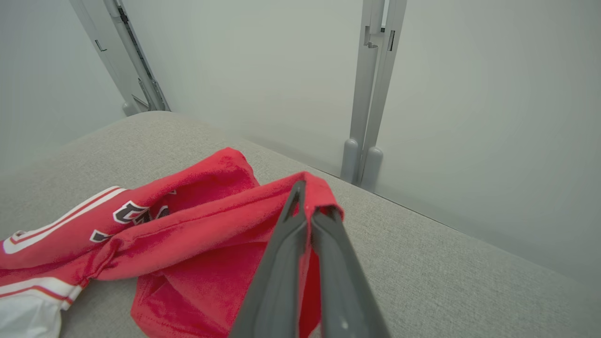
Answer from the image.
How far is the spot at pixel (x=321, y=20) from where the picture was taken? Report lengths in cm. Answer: 47.5 cm
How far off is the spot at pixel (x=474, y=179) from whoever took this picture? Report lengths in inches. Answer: 18.9 in
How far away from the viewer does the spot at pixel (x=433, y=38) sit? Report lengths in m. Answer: 0.386 m
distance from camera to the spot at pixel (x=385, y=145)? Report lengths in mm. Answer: 557 mm
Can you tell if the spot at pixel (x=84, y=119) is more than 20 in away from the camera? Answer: yep
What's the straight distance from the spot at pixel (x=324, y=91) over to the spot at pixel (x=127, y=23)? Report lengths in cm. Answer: 85.3 cm
